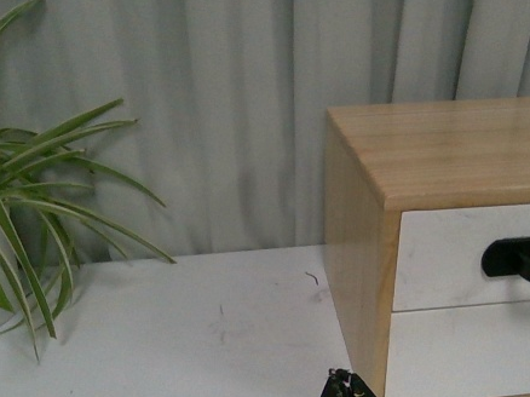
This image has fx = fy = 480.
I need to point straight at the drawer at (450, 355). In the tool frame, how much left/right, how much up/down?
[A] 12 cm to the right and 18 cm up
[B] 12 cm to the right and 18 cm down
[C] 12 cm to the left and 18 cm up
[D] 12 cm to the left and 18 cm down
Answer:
[B] 12 cm to the right and 18 cm down
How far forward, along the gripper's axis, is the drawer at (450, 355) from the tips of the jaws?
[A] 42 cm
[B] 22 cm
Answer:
[B] 22 cm
